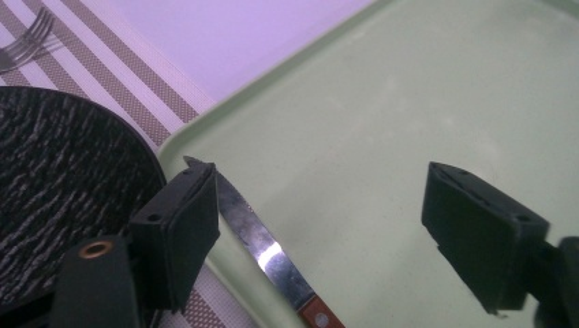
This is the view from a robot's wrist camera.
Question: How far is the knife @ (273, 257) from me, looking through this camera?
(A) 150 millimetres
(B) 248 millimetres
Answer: (A) 150 millimetres

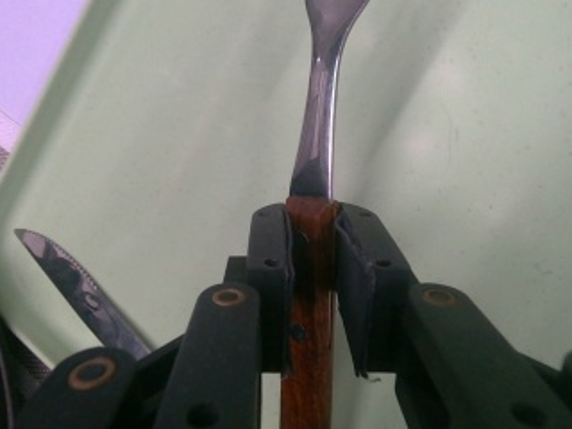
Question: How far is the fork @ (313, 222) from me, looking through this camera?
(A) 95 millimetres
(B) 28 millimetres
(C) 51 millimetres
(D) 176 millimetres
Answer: (A) 95 millimetres

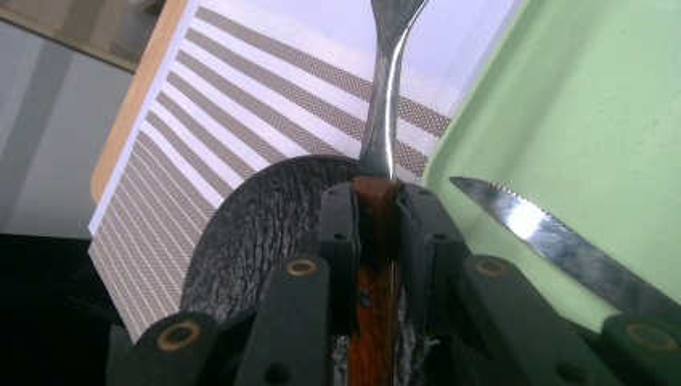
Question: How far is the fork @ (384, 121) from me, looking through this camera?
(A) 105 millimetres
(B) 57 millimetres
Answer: (A) 105 millimetres

